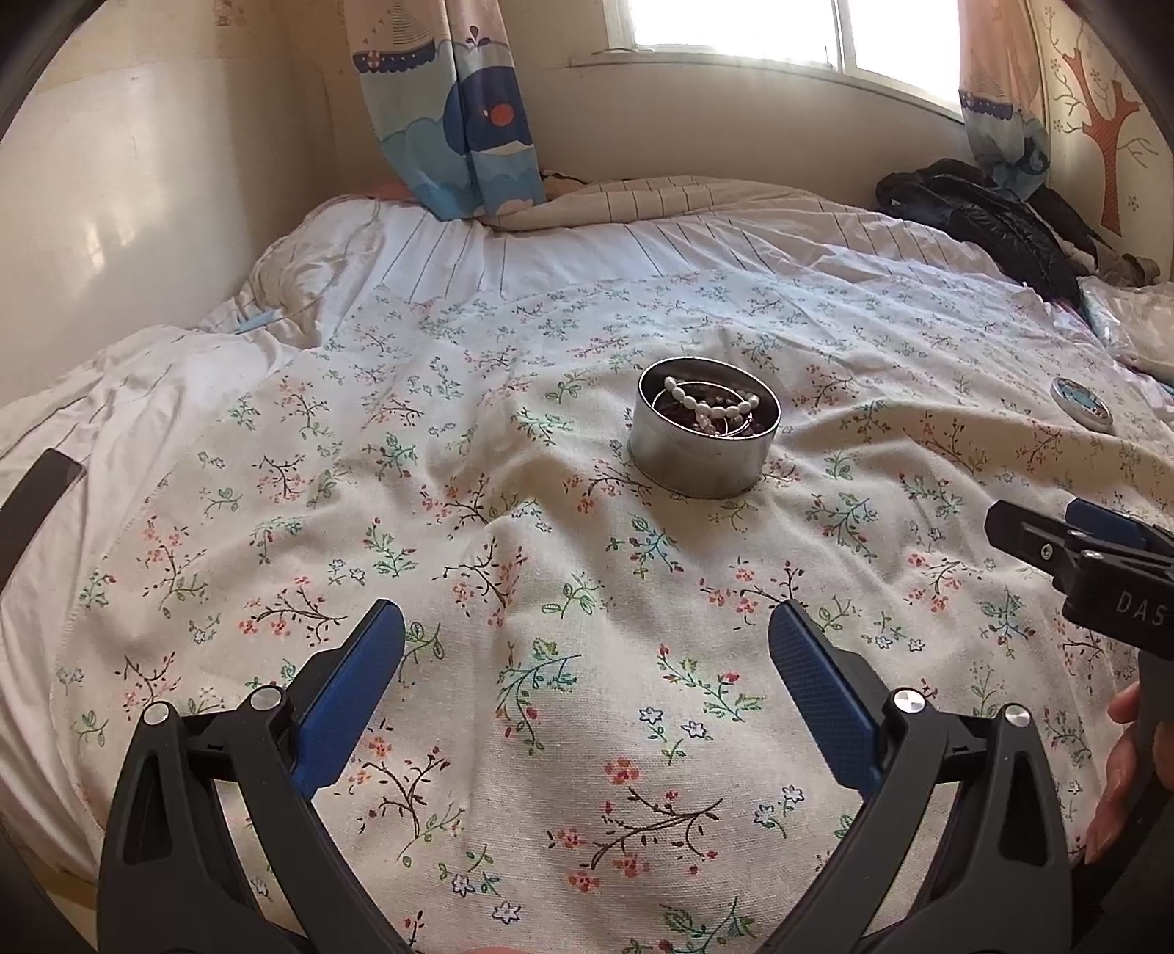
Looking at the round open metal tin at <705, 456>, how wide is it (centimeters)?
9.0 centimeters
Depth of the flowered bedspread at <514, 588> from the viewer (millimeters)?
218 millimeters
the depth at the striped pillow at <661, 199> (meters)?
0.801 meters
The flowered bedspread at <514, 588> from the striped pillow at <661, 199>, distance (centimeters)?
88.2 centimeters
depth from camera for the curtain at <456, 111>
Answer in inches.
26.7 inches
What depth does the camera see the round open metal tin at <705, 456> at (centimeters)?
26.3 centimeters
